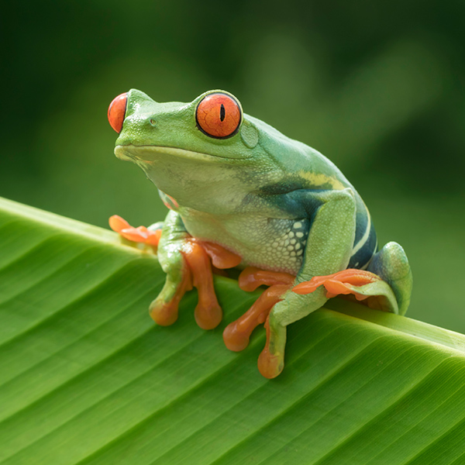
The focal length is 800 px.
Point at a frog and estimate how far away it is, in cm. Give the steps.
Position in the image: (252, 219)
Edges: (110, 108), (403, 312)
Span in pixels = √((403 − 110)² + (312 − 108)²) = 357 px
Real span ≈ 5.5 cm
Depth = focal length × real span ÷ span in pixels = 800 × 5.5 ÷ 357 = 12.3 cm
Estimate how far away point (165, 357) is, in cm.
12.7
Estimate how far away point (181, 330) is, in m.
0.129
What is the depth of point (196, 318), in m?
0.127
